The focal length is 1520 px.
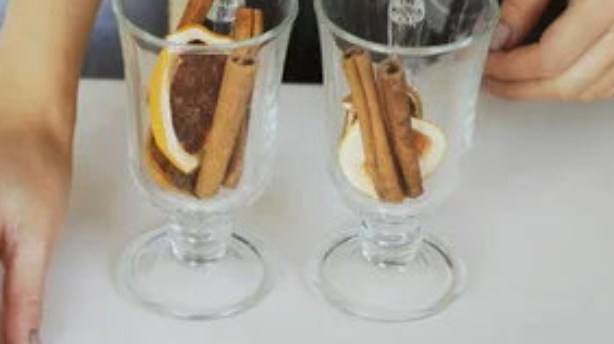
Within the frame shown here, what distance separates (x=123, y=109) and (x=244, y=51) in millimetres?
264

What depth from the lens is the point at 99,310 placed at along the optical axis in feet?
2.74

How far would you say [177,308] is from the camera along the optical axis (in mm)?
836

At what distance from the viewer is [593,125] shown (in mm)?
1009

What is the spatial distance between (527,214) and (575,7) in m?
0.13

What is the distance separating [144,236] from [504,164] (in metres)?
0.24

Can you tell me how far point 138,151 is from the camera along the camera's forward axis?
0.83 m

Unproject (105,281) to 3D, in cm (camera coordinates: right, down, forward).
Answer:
(-11, 6, 86)

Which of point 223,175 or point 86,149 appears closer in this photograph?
point 223,175

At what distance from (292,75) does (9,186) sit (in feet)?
1.46

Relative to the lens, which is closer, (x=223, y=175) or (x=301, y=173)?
(x=223, y=175)

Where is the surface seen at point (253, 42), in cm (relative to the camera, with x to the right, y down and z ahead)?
(-3, -6, 76)

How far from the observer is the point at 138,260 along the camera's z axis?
0.87m

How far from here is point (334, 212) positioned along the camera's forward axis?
92cm

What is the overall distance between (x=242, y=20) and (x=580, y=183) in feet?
0.87

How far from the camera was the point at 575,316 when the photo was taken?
846mm

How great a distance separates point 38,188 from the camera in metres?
0.86

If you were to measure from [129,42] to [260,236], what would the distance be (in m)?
0.17

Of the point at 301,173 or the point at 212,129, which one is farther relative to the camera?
the point at 301,173

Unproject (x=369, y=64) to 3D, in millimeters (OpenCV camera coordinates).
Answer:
(31, -55, 781)

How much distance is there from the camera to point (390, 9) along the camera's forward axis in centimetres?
85
